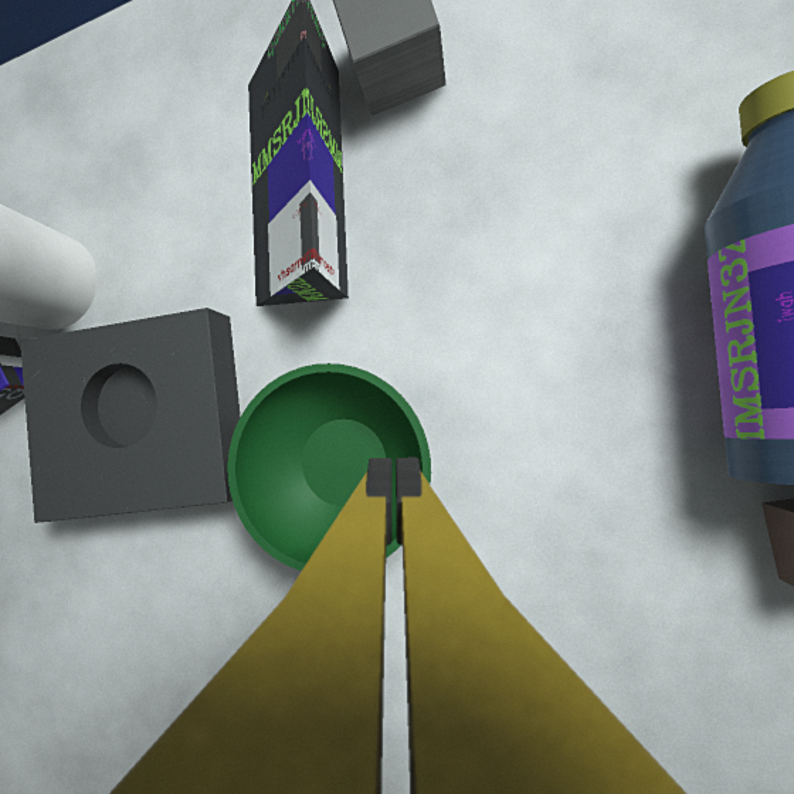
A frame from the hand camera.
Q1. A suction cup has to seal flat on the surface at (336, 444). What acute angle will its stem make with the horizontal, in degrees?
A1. Approx. 90°.

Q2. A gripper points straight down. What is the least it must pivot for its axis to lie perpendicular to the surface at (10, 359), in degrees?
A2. Approx. 90°.

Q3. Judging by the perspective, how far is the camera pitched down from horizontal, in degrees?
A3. Approx. 80°.

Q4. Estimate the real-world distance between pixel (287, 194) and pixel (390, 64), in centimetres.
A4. Approx. 7.2cm.

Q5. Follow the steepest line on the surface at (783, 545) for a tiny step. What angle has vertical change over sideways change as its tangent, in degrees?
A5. Approx. 90°.

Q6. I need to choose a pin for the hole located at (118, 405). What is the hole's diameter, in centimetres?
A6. Approx. 4.0cm.

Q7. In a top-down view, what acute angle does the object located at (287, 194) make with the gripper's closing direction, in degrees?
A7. Approx. 88°.

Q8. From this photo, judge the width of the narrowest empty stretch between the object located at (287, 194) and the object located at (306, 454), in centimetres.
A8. Approx. 3.5cm.

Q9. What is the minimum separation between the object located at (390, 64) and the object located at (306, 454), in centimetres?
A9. Approx. 12.5cm.

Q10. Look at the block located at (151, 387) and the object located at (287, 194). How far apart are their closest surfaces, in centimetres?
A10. Approx. 1.5cm.

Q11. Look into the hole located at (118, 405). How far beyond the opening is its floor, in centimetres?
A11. Approx. 1.1cm.

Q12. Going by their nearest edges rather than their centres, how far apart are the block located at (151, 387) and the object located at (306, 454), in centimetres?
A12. Approx. 0.9cm.

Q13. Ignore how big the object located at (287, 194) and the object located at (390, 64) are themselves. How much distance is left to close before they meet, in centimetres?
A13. Approx. 0.9cm.

